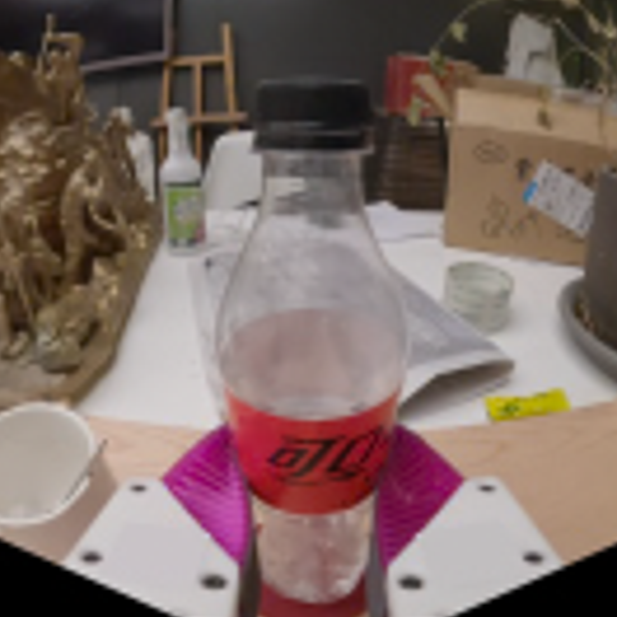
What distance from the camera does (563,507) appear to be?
8.91 inches

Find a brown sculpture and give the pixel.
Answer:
(49, 236)

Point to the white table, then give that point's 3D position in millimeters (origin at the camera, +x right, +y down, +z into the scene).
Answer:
(142, 376), at (-160, 69, 371)

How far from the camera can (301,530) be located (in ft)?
0.42

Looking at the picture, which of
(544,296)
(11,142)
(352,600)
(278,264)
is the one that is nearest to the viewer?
(278,264)

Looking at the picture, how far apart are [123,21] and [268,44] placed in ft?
2.73

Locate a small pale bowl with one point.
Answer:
(479, 292)

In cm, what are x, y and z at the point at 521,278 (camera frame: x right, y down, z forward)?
(32.4, -4.0, 56.3)

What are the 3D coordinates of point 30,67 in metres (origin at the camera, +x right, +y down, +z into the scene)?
(-0.459, -0.372, 0.454)

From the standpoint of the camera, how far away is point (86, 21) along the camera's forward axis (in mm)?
1568

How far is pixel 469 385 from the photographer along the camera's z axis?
36.1cm

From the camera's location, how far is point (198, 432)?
0.31 metres

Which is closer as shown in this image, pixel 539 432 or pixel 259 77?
pixel 539 432

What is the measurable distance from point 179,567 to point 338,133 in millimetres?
101

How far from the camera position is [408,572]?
69 mm

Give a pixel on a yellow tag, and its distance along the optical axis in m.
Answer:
(530, 408), 0.315 m

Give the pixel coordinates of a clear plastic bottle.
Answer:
(310, 329)

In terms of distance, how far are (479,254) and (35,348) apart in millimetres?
644

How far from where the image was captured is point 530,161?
0.55 metres

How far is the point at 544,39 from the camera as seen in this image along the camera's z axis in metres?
1.47

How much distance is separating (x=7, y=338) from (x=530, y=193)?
28.65 inches

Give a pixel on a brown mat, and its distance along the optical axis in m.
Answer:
[609, 474], 0.240 m

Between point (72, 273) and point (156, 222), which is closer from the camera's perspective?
point (72, 273)
